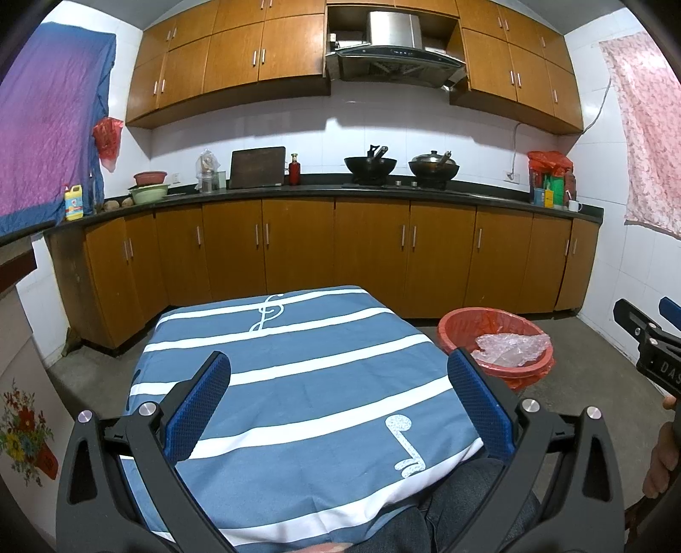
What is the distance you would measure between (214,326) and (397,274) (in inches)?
40.78

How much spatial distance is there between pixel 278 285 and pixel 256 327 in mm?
911

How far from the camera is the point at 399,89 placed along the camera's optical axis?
1.510 meters

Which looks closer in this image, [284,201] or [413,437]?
[413,437]

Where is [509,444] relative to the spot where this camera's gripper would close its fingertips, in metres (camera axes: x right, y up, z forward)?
(0.051, -0.016, -0.076)

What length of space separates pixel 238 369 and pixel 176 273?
1367mm

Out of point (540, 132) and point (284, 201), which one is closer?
point (284, 201)

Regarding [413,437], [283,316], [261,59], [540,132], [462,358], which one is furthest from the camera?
[540,132]

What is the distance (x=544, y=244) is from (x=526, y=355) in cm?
127.0

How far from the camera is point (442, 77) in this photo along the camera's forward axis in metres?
1.284

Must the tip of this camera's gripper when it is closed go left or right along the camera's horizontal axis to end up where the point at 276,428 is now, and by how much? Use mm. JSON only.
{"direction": "left", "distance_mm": 81}

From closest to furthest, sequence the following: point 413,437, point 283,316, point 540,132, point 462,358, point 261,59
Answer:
point 462,358 → point 413,437 → point 283,316 → point 261,59 → point 540,132

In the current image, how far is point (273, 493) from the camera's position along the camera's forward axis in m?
0.195

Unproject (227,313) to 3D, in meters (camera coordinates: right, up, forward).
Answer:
(-0.271, -0.088, 0.584)

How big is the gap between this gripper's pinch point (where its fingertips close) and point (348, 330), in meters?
0.406

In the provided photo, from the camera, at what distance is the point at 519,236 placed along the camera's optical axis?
4.108ft

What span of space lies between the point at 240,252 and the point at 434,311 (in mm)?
1146

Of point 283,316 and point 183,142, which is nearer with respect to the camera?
point 283,316

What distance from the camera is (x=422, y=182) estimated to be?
1478 millimetres

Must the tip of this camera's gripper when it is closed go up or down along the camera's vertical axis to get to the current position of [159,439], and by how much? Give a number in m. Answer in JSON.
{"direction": "down", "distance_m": 0.018}

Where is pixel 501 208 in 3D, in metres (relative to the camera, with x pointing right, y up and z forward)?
(0.883, 0.373, 1.214)

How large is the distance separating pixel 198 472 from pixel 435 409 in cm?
31.7

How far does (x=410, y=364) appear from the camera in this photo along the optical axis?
41.6 cm

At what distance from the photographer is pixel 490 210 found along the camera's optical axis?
1.224 metres

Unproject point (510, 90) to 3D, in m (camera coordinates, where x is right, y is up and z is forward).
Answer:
(1.120, 1.227, 1.126)

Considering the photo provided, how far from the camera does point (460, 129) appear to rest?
1.569m

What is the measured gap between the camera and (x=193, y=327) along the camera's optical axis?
1.683 ft
